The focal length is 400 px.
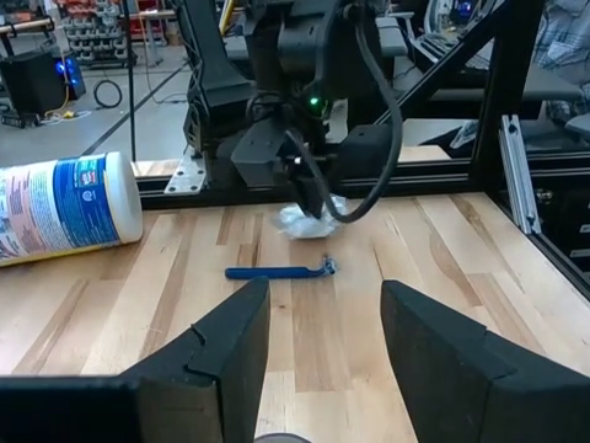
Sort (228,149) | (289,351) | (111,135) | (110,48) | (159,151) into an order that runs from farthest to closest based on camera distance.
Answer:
(110,48), (111,135), (159,151), (228,149), (289,351)

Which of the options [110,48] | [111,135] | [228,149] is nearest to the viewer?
[228,149]

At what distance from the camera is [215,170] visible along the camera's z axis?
0.53m

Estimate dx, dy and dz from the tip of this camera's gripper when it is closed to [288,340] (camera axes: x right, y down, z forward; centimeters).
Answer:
(-1.5, 8.2, 23.2)

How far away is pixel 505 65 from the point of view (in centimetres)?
46.9

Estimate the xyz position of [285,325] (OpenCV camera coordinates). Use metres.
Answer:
(-0.008, 0.093, 0.356)

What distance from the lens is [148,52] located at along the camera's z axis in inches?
209.87

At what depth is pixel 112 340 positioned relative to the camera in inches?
13.72

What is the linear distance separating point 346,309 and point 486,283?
0.472 feet

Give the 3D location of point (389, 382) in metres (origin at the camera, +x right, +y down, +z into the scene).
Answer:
(0.071, 0.122, 0.302)

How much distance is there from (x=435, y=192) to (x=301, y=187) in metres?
0.23

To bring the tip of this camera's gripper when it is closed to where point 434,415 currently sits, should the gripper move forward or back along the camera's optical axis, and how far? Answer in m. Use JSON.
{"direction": "back", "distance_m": 0.033}

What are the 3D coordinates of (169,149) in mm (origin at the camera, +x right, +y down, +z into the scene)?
(-927, -528, 2917)

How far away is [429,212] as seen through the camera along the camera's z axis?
512mm

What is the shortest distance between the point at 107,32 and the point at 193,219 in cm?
542.9

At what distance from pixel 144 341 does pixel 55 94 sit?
4341 mm

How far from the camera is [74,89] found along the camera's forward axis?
13.331 feet

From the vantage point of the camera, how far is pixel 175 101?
3983 mm

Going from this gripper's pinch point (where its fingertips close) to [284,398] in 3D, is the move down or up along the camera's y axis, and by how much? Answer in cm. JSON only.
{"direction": "down", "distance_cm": 11.1}

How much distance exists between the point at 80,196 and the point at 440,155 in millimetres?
520

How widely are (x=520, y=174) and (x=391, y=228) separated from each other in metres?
0.17

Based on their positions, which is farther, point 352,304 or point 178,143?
point 178,143

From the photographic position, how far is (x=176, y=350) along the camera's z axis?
0.218 ft

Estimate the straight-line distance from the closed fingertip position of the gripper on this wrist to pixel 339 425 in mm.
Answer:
206

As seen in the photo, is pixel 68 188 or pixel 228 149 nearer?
pixel 68 188

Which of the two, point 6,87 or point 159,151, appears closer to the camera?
point 159,151

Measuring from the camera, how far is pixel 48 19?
4.28 metres
